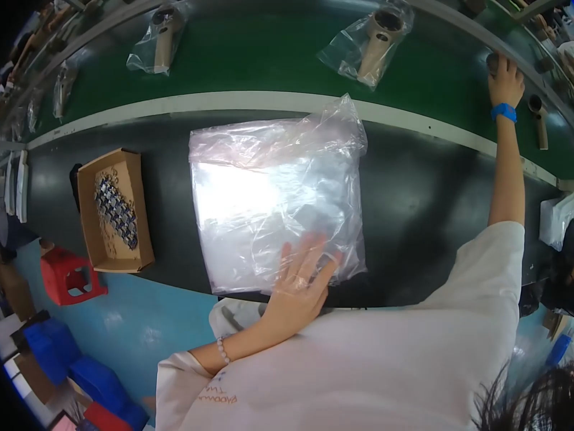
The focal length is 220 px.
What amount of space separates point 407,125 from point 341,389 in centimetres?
37.6

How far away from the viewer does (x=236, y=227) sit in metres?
0.323

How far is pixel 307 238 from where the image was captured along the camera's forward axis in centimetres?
32.3

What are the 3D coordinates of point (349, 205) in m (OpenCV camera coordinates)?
(0.092, -0.014, 0.314)

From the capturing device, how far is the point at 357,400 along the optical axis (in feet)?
0.478

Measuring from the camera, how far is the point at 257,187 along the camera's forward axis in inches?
12.42

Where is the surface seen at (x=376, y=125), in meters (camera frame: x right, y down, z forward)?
(0.139, -0.142, 0.307)

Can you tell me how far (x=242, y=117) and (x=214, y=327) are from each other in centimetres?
48.8

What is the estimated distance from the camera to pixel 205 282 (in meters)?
0.348

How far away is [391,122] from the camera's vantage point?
0.987ft

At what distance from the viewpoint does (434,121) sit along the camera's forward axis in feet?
0.962

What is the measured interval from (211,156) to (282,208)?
0.129 m

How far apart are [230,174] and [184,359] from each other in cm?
32.2

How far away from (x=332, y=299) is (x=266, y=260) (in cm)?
13.3

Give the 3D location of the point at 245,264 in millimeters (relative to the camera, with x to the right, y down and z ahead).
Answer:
(-65, 75, 331)

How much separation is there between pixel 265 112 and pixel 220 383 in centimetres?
37.8

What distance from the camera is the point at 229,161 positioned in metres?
0.299

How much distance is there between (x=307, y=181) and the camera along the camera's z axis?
0.315m
